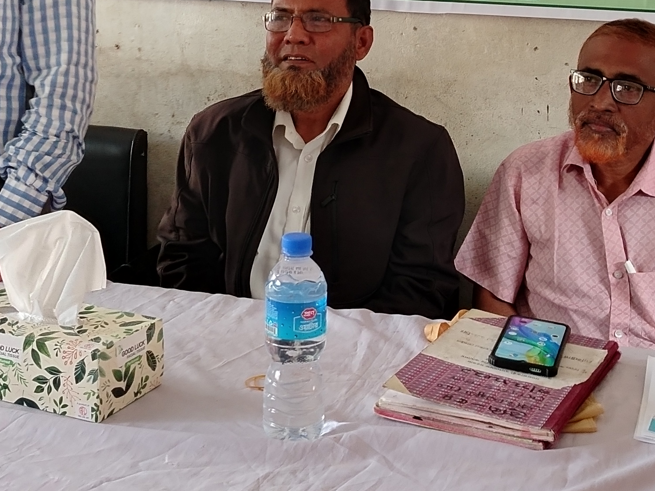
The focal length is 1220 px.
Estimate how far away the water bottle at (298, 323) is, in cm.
127.0
